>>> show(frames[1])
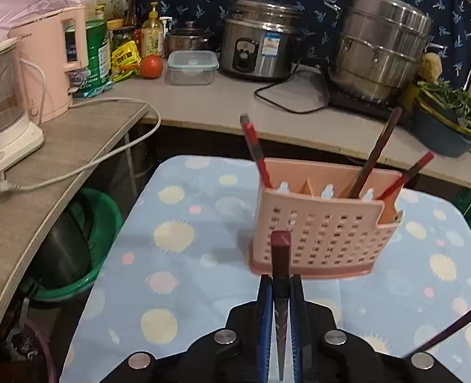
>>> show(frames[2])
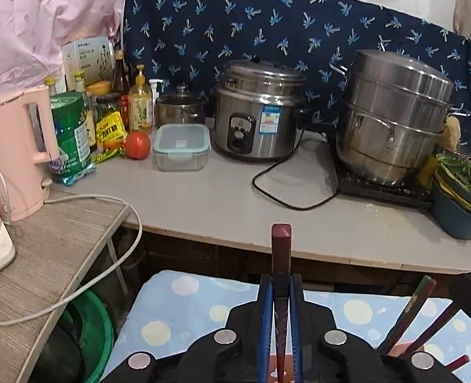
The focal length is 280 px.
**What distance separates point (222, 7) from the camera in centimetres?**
Approx. 81.1 cm.

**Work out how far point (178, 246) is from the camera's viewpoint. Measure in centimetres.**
Approx. 70.4 cm.

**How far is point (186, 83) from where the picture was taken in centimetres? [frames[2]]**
Approx. 102.3 cm.

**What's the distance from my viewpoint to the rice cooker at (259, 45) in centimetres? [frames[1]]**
Approx. 74.3 cm.

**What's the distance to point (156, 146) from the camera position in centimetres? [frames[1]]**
Approx. 80.7 cm.

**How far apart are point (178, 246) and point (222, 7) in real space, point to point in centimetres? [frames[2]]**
Approx. 77.4 cm.

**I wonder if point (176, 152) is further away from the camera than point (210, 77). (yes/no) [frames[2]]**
No.

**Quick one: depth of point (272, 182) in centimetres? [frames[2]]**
Approx. 70.1 cm.

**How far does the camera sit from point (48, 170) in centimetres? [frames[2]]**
Approx. 61.8 cm.

